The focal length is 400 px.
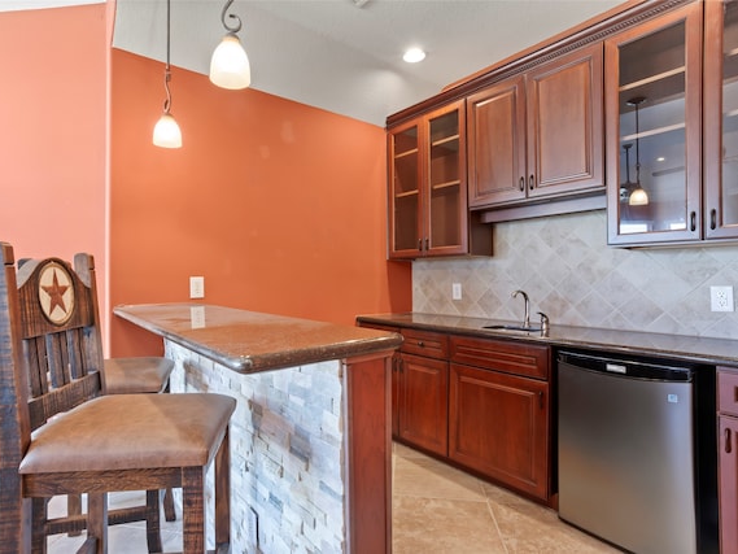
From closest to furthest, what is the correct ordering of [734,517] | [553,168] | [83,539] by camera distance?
[734,517], [83,539], [553,168]

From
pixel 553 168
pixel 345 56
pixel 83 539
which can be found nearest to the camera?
pixel 83 539

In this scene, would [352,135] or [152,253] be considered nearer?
[152,253]

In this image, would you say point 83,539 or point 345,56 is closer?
point 83,539

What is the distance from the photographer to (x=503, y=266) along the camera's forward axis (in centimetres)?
295

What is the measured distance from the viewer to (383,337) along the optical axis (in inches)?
40.7

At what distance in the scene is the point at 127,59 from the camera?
7.12ft

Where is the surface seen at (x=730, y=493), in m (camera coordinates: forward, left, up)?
(1.57, -1.36, -0.82)

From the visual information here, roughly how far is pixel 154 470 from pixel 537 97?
2.61m

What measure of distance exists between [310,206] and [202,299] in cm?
102

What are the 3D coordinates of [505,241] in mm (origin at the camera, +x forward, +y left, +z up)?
(2942, -983, 254)

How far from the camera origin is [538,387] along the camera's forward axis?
214cm

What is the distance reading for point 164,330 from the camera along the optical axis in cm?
119

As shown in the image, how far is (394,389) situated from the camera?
2993 millimetres

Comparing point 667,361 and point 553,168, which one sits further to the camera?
point 553,168

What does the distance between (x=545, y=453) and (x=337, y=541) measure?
1.49m

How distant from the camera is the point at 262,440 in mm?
1387

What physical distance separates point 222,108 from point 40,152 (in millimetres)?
1151

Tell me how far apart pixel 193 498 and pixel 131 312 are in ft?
3.77

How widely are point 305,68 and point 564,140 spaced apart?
180 cm

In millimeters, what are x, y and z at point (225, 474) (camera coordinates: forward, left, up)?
(1287, 471, -643)

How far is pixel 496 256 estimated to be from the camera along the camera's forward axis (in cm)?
300

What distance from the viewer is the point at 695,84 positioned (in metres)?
1.85
